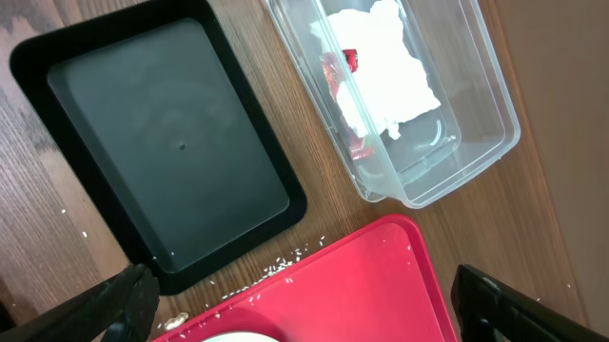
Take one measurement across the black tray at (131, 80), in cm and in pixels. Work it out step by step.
Actual size ≈ 28.9 cm
Edges: (98, 18), (239, 255)
Apparent size = √((239 - 98)² + (255 - 18)²) = 276 px
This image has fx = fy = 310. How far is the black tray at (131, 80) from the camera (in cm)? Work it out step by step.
Depth = focal length × actual size / apparent size = 310 × 28.9 / 276 = 32.5 cm
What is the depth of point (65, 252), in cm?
31.1
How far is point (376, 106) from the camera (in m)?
0.396
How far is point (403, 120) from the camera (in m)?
0.419
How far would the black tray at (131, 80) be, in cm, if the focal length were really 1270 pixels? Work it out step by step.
Depth = focal length × actual size / apparent size = 1270 × 28.9 / 276 = 133.0 cm
